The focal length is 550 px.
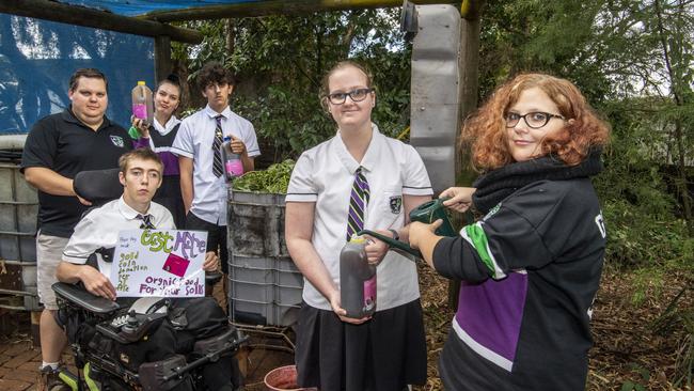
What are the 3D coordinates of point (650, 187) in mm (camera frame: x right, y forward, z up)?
(2029, 3646, 53)

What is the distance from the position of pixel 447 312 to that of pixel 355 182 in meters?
2.80

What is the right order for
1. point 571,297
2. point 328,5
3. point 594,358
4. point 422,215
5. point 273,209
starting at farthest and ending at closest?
point 328,5, point 594,358, point 273,209, point 422,215, point 571,297

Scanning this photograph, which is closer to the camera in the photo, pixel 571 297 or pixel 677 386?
pixel 571 297

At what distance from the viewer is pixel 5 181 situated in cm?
414

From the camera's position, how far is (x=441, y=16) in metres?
3.54

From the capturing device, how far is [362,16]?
6.98 m

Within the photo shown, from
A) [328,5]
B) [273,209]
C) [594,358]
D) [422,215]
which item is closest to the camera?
[422,215]

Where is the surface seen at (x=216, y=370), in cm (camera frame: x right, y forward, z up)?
(-69, 289, -93)

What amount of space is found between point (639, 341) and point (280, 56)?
5.43 metres

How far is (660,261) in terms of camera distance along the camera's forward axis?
12.3ft

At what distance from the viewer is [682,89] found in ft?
10.8

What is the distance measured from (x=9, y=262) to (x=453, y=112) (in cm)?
348

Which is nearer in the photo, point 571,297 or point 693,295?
point 571,297

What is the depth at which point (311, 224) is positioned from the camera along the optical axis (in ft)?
8.19

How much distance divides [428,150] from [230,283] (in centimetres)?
159

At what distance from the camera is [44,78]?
5.53 m

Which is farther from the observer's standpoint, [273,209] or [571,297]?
[273,209]

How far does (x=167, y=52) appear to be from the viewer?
646 cm

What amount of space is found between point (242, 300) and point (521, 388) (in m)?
2.15

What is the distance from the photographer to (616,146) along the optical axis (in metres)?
3.57

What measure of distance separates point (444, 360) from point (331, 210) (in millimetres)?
789

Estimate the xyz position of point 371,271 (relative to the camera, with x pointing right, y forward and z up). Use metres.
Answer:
(0.10, 2.28, -0.32)
